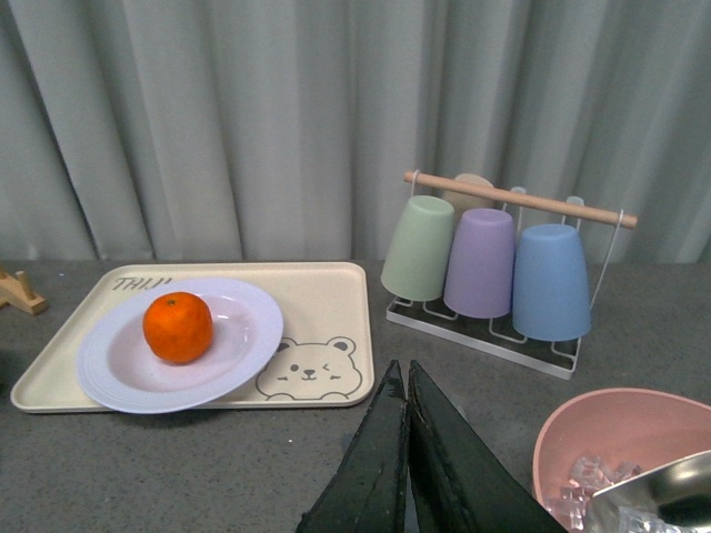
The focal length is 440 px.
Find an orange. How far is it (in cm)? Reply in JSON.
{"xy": [179, 319], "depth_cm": 47.2}
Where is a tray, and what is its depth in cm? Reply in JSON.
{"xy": [322, 297], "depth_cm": 62.7}
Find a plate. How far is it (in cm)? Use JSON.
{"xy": [122, 376], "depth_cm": 46.5}
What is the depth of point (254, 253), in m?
0.714
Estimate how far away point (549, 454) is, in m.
0.333
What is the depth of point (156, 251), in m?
0.714
